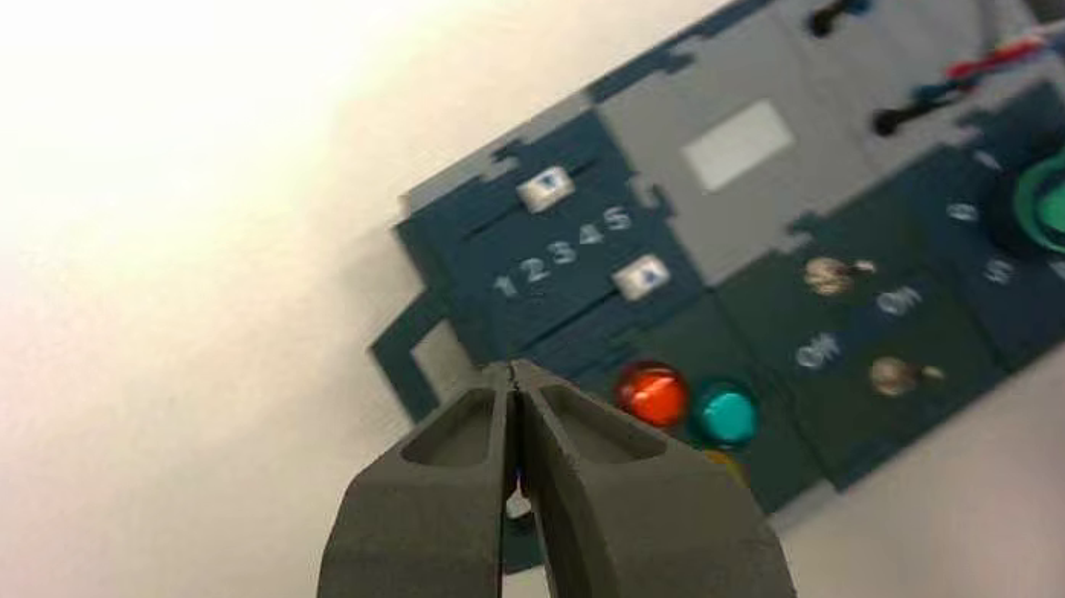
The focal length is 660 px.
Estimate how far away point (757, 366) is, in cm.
29.9
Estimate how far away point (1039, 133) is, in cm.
31.4
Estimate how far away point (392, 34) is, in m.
0.401
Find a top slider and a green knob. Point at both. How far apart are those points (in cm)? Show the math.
Top slider: at (543, 186), depth ≈ 30.0 cm
Green knob: at (1062, 205), depth ≈ 29.0 cm
Gap across the image ≈ 22.9 cm
Depth gap = 30.0 - 29.0 = 1.0 cm
Total distance = √(gap across the image² + depth gap²) = √(22.9² + 1.0²) = 22.9 cm
